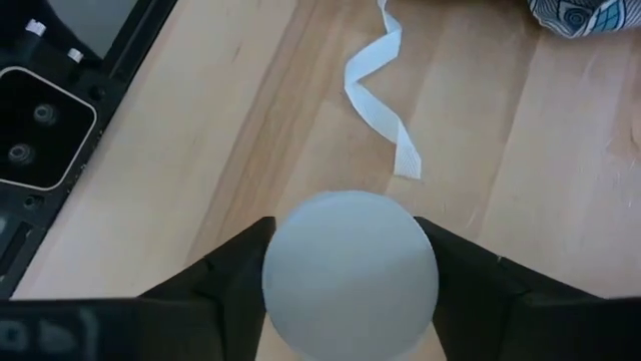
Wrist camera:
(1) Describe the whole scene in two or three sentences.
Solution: A pale wooden surface is seen from above, with black gripper fingers on either side of a round, whitish object at the bottom. A twisted white ribbon-like strip lies near the top middle, and a patterned fabric item pokes in at the top right. Part of a black device or frame fills the left edge.
(2) How much larger is the depth of the thin white strip near (x=372, y=106) than that of the white round cap near (x=350, y=273) in cm?
Solution: 7.5 centimeters
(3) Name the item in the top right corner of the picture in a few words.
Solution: A patterned fabric item
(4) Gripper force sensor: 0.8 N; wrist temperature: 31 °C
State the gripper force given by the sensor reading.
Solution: The gripper force is 0.8 N.
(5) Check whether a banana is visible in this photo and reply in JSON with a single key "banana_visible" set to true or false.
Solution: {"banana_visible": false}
(6) Find the depth of pixel (x=352, y=287). Give it in cm.
Solution: 8.0 centimeters
(7) Range to pixel (x=38, y=221) in cm?
Solution: 14.9 centimeters
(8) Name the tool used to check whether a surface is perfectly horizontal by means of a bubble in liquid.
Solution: A spirit level
